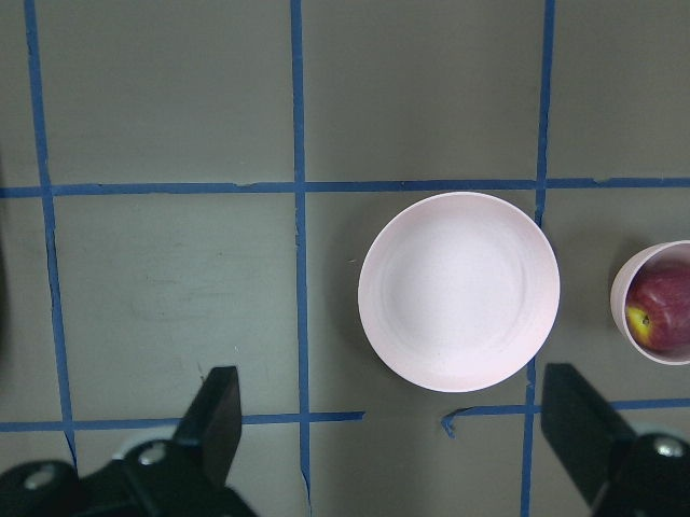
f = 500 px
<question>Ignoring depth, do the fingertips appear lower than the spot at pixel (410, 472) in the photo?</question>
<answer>No.</answer>
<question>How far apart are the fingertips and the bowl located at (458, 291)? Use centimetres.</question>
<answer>36 centimetres.</answer>
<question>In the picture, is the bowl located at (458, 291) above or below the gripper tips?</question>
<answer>Above.</answer>
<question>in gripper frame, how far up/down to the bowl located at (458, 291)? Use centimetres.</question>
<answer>Down: 7 centimetres.</answer>
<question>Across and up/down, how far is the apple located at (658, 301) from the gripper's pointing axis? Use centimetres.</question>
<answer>Right: 26 centimetres, then down: 6 centimetres.</answer>
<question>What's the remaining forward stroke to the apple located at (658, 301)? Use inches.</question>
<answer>12 inches.</answer>
